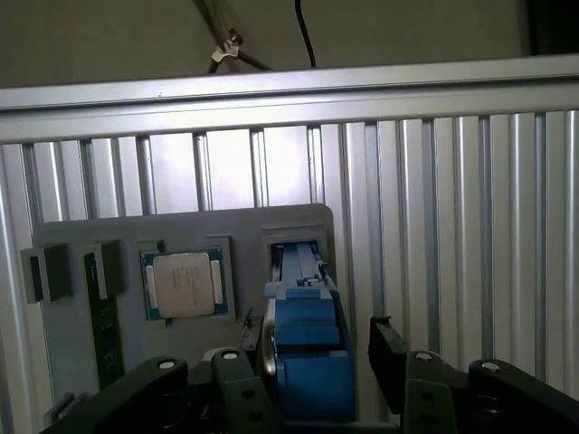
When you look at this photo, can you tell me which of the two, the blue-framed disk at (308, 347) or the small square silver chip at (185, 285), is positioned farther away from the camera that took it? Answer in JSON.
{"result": "small square silver chip"}
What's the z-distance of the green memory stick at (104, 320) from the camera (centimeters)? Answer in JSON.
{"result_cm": 23.1}
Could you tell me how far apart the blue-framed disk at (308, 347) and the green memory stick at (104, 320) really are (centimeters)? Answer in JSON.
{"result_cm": 17.6}
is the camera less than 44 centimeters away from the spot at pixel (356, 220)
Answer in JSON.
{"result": true}
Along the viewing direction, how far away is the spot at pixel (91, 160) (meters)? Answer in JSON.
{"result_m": 0.249}
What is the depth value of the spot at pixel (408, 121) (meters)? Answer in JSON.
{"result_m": 0.251}
